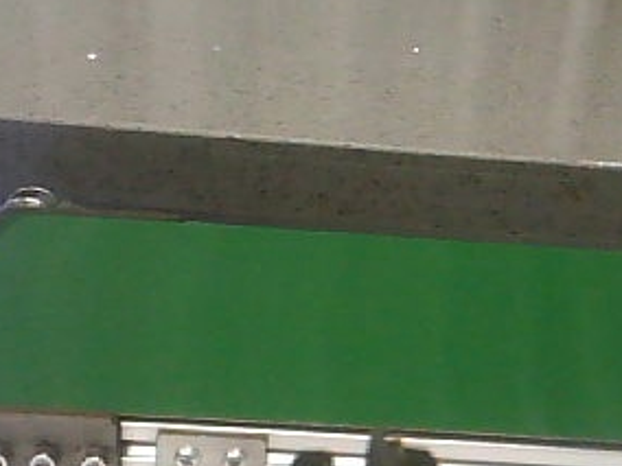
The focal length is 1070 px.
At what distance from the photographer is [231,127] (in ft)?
1.632

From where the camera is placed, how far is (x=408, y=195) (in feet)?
1.638

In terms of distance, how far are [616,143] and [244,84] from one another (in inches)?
7.57

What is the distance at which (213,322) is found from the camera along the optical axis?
1.242 feet

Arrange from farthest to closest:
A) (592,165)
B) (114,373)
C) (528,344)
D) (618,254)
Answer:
(592,165) > (618,254) > (528,344) > (114,373)

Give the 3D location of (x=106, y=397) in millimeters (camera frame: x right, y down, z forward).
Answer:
(-62, 50, 331)

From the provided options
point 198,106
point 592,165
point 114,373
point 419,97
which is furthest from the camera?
point 419,97

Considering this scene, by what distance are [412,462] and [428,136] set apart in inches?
15.87

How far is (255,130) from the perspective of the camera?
0.500 metres

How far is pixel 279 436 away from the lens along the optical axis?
1.058ft

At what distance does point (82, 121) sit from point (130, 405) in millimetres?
200

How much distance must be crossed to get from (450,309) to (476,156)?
0.378 ft

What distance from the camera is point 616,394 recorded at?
34.9cm

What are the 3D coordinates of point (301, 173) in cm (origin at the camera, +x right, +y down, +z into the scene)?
(-0.4, -2.7, 49.7)

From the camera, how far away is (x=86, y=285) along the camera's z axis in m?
0.398

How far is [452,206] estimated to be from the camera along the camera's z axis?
0.500m

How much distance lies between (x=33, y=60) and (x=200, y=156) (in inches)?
5.30

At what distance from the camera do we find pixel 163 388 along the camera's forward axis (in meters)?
0.338

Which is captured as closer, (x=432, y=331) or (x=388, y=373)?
(x=388, y=373)

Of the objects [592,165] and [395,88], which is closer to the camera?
[592,165]

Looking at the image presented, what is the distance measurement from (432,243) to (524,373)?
0.103 meters

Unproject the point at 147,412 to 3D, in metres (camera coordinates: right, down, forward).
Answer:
(-0.049, 0.054, 0.325)
